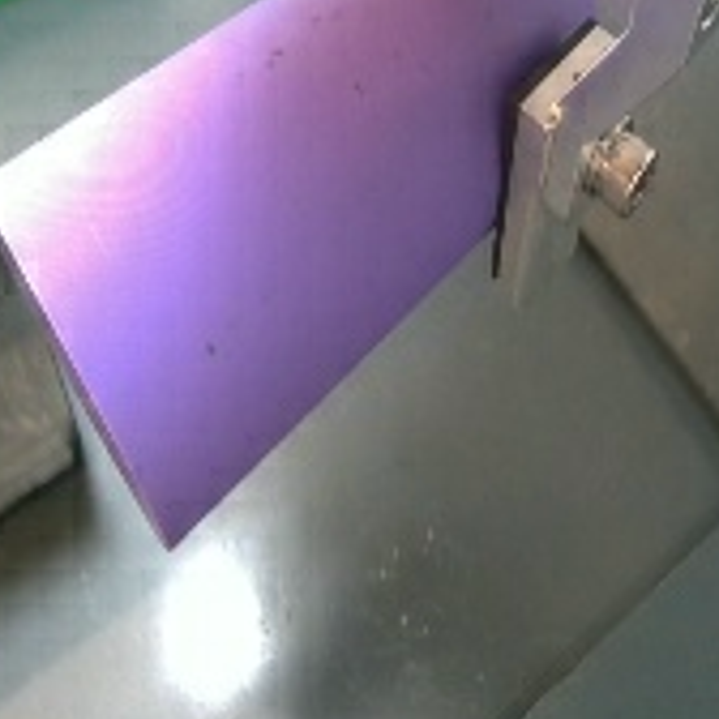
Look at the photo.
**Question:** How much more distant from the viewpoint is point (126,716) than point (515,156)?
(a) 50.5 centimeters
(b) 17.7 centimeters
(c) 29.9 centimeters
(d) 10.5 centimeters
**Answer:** (d) 10.5 centimeters

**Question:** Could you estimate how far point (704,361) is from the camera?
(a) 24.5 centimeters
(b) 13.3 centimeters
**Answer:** (a) 24.5 centimeters

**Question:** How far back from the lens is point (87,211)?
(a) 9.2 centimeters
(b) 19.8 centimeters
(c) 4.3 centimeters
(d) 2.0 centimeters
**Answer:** (a) 9.2 centimeters

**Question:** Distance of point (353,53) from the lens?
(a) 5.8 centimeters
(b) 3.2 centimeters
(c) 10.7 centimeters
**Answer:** (c) 10.7 centimeters

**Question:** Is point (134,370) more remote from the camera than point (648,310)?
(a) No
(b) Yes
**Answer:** (a) No

